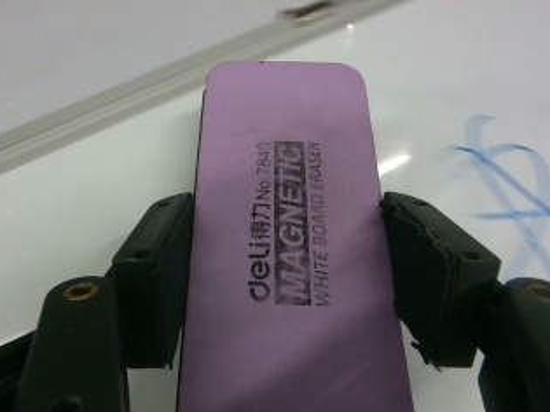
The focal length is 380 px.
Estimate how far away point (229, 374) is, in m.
0.075
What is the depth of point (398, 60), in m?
0.158
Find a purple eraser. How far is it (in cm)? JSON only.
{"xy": [294, 344], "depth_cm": 7.7}
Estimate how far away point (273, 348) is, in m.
0.077
